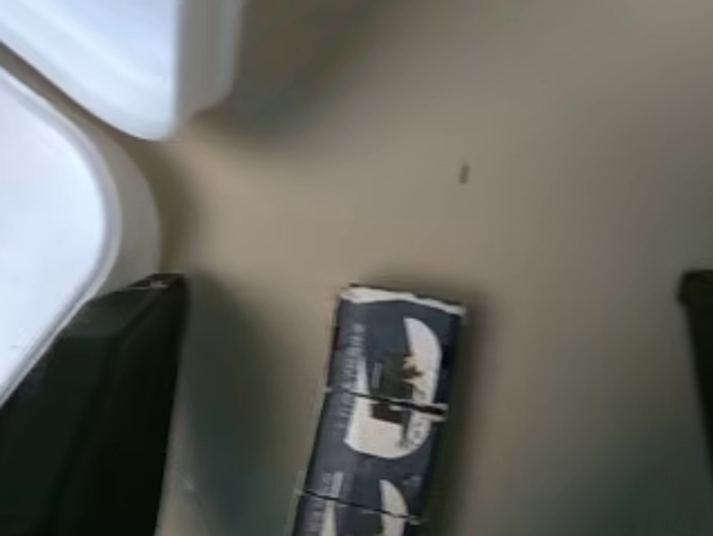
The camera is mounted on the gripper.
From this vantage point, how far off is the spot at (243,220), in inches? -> 4.8
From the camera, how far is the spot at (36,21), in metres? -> 0.108
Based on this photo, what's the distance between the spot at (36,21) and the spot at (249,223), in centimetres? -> 3.7
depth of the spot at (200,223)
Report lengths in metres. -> 0.123
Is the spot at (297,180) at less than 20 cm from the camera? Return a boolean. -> true
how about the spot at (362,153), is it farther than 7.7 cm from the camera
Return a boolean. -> true
